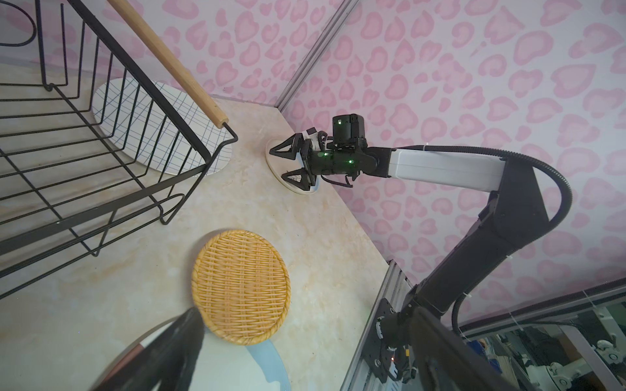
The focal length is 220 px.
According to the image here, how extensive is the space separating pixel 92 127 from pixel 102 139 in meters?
0.02

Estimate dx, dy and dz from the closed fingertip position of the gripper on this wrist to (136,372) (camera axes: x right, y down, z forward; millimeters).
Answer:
(-47, -4, -32)

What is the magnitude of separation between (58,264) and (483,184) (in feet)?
1.93

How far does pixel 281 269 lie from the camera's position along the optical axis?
1.410ft

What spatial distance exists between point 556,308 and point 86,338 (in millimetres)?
985

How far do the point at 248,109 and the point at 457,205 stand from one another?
73.0 cm

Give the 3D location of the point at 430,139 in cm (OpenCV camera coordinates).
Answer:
(40.0, -16.5, 69.0)

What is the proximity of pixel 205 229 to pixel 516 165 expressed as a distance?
49.7cm

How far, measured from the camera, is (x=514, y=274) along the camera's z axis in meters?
0.65

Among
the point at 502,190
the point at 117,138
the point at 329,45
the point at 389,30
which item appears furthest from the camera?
the point at 329,45

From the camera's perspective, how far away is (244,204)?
1.589 feet

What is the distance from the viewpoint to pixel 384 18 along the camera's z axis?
686 millimetres

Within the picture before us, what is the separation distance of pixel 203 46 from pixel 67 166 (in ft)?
1.29

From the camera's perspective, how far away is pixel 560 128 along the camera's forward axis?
548mm

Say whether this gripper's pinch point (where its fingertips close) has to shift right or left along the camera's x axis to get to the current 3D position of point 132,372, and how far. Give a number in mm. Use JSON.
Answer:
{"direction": "left", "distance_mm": 48}

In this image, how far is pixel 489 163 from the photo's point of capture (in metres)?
0.34

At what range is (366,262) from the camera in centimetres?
68.4

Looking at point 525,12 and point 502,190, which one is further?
point 525,12

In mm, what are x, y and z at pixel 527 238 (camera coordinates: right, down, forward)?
(320, 58, 313)

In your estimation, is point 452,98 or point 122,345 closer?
point 122,345

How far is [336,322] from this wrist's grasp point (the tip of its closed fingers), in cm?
43.7

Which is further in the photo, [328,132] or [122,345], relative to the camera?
[328,132]

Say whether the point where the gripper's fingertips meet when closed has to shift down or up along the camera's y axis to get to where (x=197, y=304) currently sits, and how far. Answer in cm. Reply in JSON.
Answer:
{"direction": "down", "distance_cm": 8.9}

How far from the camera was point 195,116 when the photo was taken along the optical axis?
530mm

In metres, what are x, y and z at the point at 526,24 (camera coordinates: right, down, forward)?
(0.552, -0.395, 0.542)

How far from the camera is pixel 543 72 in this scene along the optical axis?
54.5cm

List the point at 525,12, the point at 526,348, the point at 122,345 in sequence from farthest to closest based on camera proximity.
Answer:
the point at 526,348, the point at 525,12, the point at 122,345
